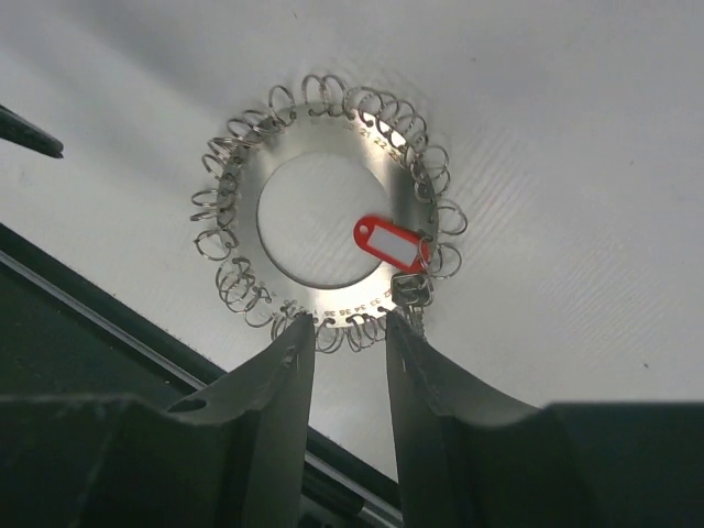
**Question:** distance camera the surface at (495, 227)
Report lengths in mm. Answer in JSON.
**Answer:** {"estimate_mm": 252}

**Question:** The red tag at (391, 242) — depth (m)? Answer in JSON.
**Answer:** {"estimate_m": 0.260}

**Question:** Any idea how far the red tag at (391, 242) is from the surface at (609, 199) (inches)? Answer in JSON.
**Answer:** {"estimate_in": 4.9}

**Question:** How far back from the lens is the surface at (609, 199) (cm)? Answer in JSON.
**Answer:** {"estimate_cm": 23.8}

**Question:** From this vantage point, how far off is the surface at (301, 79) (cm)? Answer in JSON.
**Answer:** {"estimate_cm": 24.0}

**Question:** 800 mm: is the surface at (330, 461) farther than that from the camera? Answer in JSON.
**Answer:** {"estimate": false}

